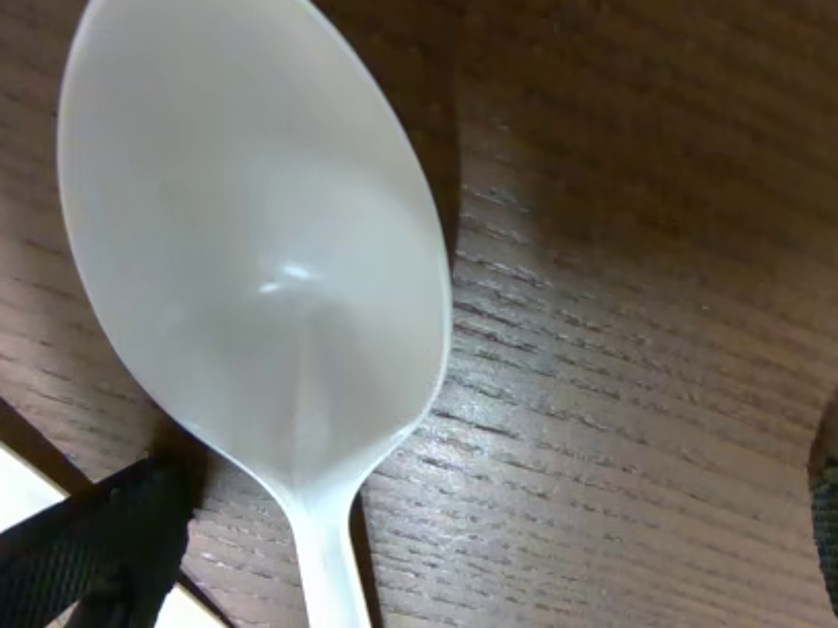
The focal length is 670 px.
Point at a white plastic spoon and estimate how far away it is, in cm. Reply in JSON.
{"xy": [256, 235], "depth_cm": 7.4}
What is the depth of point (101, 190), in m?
0.070
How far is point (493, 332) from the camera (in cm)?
8.5
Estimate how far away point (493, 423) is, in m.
0.092
